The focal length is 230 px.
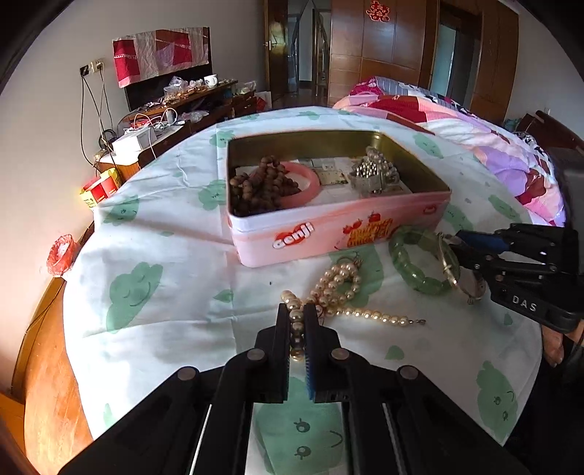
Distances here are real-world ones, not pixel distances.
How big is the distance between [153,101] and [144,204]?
143.5cm

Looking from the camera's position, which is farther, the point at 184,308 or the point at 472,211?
the point at 472,211

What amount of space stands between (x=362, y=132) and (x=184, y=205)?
23.0 cm

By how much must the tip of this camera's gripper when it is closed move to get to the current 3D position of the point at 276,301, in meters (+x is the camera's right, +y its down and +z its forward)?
(-0.011, -0.002, 0.015)

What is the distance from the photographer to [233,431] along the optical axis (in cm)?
4.1

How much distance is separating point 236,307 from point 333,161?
8.63 inches

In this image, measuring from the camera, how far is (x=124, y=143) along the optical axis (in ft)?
2.525

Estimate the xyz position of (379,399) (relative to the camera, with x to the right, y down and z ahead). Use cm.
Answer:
(2.4, 4.2, 5.1)

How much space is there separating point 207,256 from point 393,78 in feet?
10.465

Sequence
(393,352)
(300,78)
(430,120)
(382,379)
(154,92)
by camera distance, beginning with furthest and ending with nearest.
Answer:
(300,78) → (154,92) → (430,120) → (393,352) → (382,379)

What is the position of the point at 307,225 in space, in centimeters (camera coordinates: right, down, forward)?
(0.9, -1.7, 14.8)

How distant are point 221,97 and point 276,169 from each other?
5.760 feet

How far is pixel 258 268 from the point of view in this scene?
0.164m

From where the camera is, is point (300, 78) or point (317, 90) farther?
point (300, 78)

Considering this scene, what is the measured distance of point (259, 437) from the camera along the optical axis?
3.24 inches

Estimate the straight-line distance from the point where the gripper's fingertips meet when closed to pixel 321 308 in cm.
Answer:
1.8

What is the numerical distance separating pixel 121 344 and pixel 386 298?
18.6 cm

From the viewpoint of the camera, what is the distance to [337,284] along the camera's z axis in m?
0.151

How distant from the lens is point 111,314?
0.119 metres

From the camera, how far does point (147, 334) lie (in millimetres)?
114

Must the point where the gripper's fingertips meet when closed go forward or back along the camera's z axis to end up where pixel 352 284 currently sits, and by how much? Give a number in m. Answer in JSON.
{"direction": "forward", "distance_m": 0.024}

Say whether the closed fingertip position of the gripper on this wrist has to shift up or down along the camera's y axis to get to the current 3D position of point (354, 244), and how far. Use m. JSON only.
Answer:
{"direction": "up", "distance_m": 0.041}

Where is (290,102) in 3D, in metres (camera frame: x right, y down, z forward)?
(-0.056, -2.277, 2.879)

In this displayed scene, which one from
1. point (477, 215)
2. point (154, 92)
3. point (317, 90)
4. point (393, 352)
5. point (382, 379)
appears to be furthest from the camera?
point (317, 90)

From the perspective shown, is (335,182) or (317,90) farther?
(317,90)

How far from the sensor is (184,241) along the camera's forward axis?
17.2 cm

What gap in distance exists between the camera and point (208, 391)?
2.39 inches
